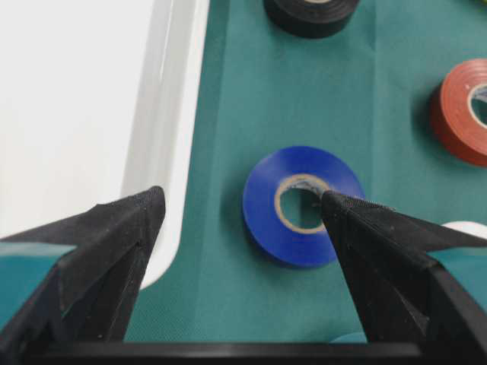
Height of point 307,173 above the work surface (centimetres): 1.7
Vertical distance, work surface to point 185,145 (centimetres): 4.2
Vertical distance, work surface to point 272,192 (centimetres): 1.7
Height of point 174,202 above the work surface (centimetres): 4.2
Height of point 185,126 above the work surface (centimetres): 4.2
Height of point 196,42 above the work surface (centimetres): 4.2
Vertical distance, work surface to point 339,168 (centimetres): 1.8
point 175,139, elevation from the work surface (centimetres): 4.3
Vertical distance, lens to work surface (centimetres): 28.8
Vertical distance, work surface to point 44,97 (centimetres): 0.0
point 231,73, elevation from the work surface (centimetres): 0.0
